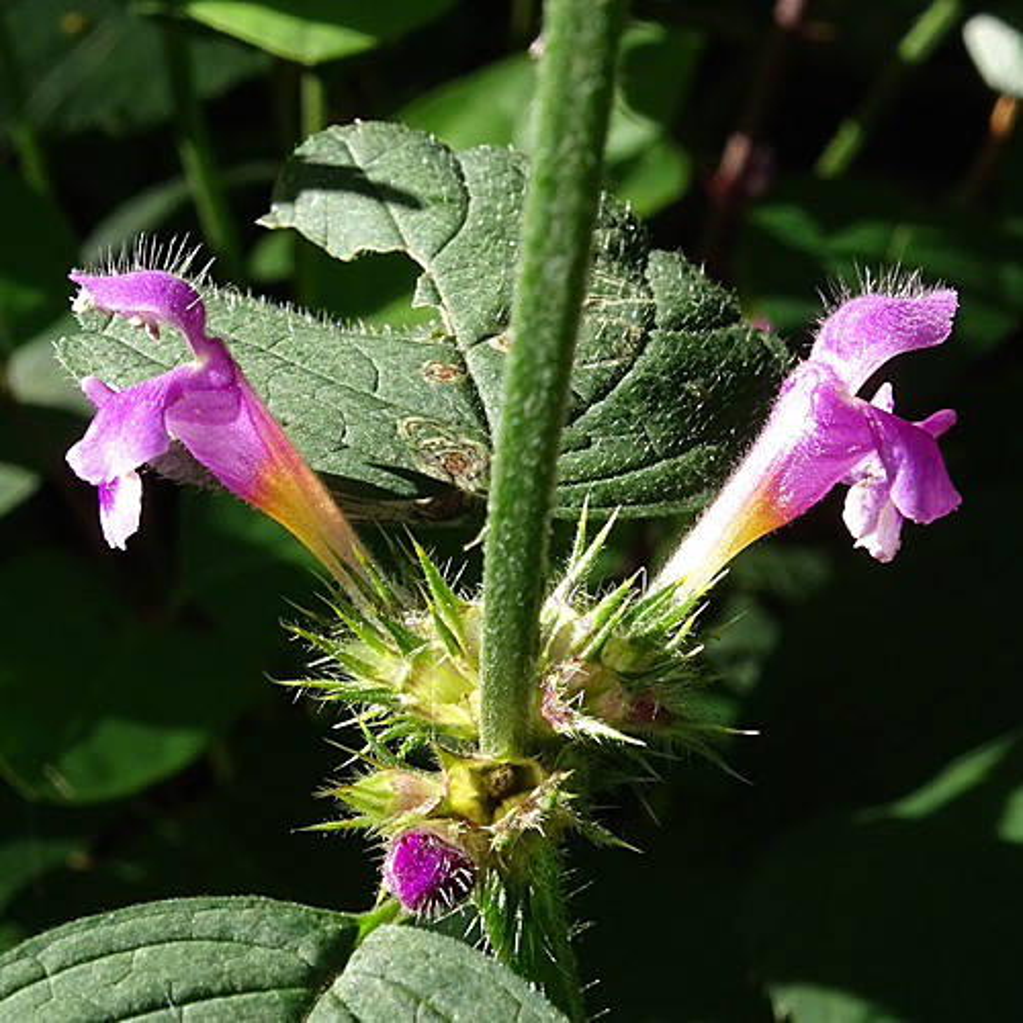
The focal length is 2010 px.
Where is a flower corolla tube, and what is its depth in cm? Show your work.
Pixel: (835, 442)
Endpoints: (688, 598), (954, 295)
Span in the image = √((954 - 688)² + (598 - 295)²) = 403 px
True span ≈ 1.7 cm
Distance = focal length · true span / span in the image = 2010 · 1.7 / 403 = 8.5 cm
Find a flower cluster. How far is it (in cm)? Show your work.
Pixel: (584, 639)
Endpoints: (111, 541), (958, 498)
Span in the image = √((958 - 111)² + (541 - 498)²) = 848 px
True span ≈ 3.4 cm
Distance = focal length · true span / span in the image = 2010 · 3.4 / 848 = 8.1 cm
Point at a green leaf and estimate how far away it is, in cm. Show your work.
Pixel: (453, 371)
Endpoints: (91, 316), (766, 395)
Span in the image = √((766 - 91)² + (395 - 316)²) = 680 px
True span ≈ 3.1 cm
Distance = focal length · true span / span in the image = 2010 · 3.1 / 680 = 9.2 cm
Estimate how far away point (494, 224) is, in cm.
9.4
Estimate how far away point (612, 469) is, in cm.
8.8
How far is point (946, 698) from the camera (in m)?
0.136
